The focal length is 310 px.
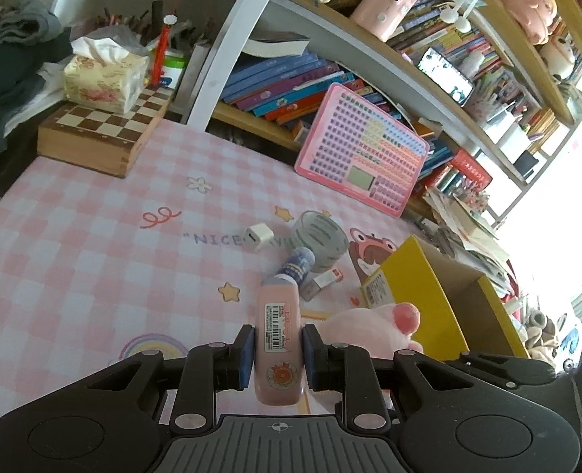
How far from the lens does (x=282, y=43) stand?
0.51 metres

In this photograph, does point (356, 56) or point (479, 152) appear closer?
point (356, 56)

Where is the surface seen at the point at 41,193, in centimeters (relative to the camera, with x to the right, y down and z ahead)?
(-29.3, -5.7, 27.1)

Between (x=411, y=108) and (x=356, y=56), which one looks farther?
(x=411, y=108)

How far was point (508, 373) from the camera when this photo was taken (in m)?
0.16

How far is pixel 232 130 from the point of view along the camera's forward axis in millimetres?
660

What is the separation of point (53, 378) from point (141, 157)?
0.34m

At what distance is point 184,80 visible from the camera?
55.6 centimetres

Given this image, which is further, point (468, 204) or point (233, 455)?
point (468, 204)

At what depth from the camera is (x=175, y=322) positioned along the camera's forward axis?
0.27 meters

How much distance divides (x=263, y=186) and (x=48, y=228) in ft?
1.17

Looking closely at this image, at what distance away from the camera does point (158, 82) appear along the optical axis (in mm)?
517

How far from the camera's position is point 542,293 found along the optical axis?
4.977 feet

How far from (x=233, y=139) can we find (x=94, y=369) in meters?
0.56

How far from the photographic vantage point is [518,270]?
4.060 feet

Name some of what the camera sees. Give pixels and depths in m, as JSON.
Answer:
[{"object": "pink tube", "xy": [279, 336], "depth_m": 0.125}]

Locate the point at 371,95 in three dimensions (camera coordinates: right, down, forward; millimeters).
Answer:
(190, -333, 648)

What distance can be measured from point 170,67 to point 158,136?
0.18 metres
